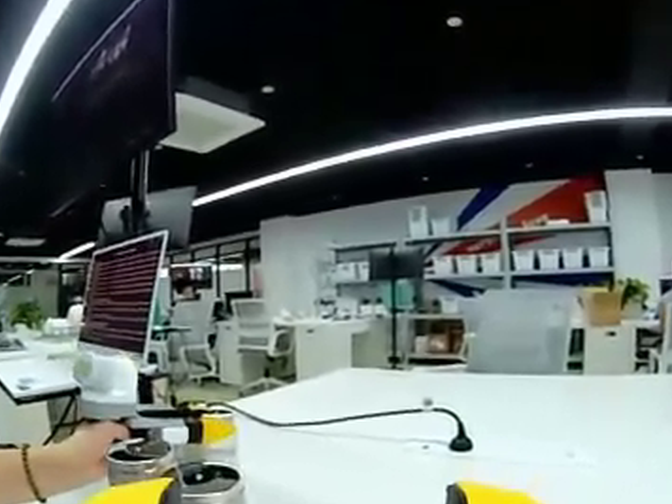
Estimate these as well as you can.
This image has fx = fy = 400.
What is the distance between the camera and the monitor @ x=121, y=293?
about 70.8 centimetres
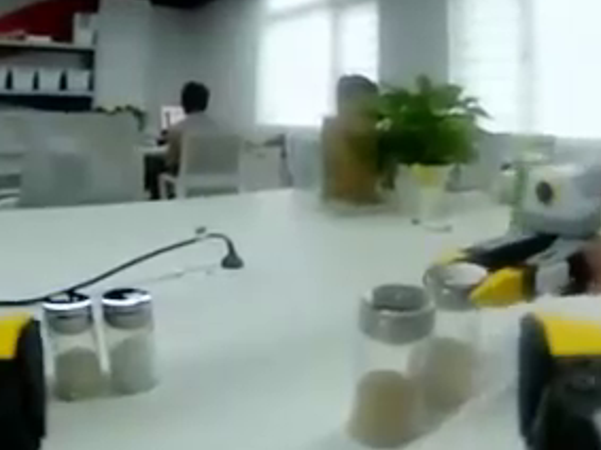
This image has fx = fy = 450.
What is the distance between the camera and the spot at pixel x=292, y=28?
about 404.4 centimetres
